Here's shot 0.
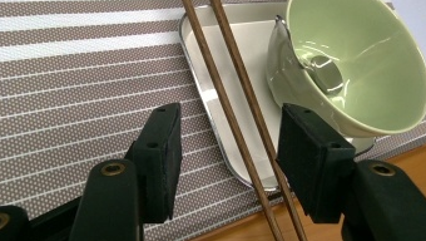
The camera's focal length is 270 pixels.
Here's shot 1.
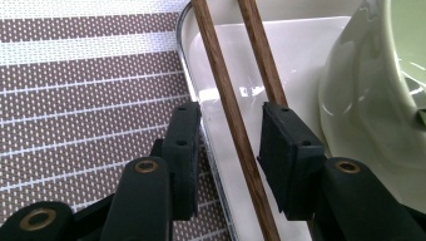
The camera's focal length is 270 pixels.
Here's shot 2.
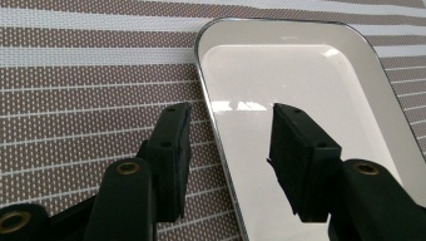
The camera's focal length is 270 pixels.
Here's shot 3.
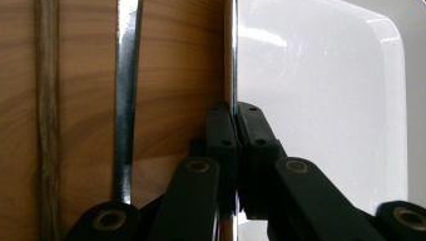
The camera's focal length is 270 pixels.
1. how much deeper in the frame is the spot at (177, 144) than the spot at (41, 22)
The spot at (177, 144) is 26 mm farther back.
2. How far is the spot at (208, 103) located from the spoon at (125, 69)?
Around 37 mm.
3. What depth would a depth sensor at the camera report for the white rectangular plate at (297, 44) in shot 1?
158 mm, roughly.
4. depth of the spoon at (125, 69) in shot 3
Its depth is about 99 mm.
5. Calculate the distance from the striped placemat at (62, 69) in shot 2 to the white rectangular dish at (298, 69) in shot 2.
That's roughly 149 mm.
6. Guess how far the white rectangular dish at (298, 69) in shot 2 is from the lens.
Somewhere near 194 mm.
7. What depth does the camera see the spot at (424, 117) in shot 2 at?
233 mm, roughly.
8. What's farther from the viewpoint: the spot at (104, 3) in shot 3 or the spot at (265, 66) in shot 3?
Looks like the spot at (265, 66) in shot 3.
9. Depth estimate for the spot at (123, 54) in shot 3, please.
Roughly 99 mm from the viewpoint.
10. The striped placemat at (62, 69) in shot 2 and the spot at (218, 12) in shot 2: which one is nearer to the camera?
The striped placemat at (62, 69) in shot 2, I think.
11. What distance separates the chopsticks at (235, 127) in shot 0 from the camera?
183 mm.
